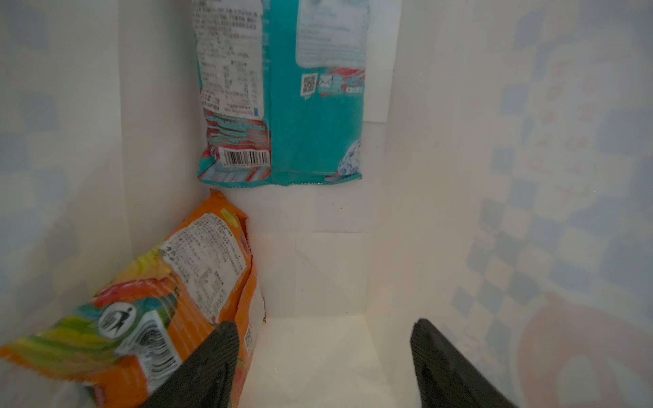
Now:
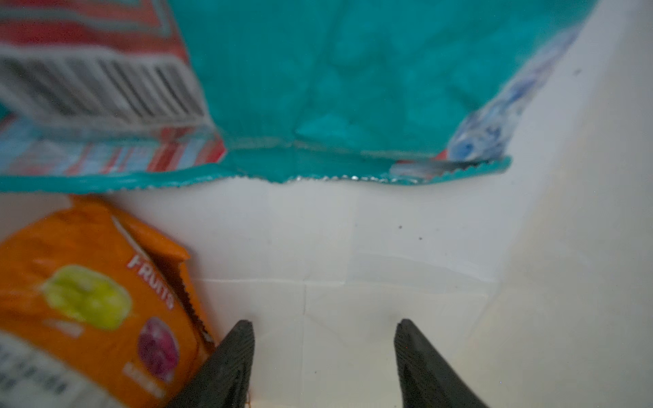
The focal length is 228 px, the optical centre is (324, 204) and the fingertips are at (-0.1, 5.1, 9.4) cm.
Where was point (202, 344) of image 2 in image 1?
[251, 262]
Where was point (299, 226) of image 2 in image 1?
[292, 205]
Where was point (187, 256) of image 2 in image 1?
[249, 217]
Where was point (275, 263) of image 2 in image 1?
[283, 223]
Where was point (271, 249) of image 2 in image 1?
[281, 215]
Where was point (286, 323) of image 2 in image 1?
[286, 257]
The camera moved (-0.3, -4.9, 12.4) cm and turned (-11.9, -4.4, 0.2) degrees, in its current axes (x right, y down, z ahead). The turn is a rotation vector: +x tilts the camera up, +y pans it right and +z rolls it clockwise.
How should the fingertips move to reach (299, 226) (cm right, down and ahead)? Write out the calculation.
In image 1: (292, 205)
Lens distortion: small
Without the rotation = (292, 205) rotated by (11.9, 4.4, -0.2) degrees = (309, 157)
Parallax in y = 157 - 226 = -69 px
Pixels from centre = 157 - 204 = -47 px
Depth = (focal length × move down - pixels from centre × move ahead) / parallax = (228 × (-4.9) - (-47) × 12.4) / (-69) = (-1117.2 - (-582.8)) / (-69) = -534.4 / (-69) = 7.7 cm
Right of the camera = (x - centre x) × depth / focal length = (299 - 324) × 7.7 / 228 = -0.8 cm
Down from the camera = (y - centre y) × depth / focal length = (226 - 204) × 7.7 / 228 = 0.7 cm
Offset = (right, down, depth) - fingertips = (-0.8, 0.7, 7.7) - (-0.1, 5.1, 9.4) = (-0.7, -4.4, -1.7) cm
Between the fingers? no
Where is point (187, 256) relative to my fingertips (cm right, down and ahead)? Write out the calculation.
In image 1: (249, 217)
Lens distortion: small
Without the rotation = (249, 217) rotated by (11.9, 4.4, -0.2) degrees = (267, 170)
Parallax in y = 170 - 256 = -86 px
Pixels from centre = 170 - 204 = -34 px
Depth = (focal length × move down - pixels from centre × move ahead) / parallax = (228 × (-4.9) - (-34) × 12.4) / (-86) = (-1117.2 - (-421.6)) / (-86) = -695.6 / (-86) = 8.1 cm
Right of the camera ≈ -4.9 cm
Down from the camera ≈ 1.7 cm
Offset = (right, down, depth) - fingertips = (-4.9, 1.7, 8.1) - (-0.1, 5.1, 9.4) = (-4.8, -3.4, -1.3) cm
Between the fingers? no
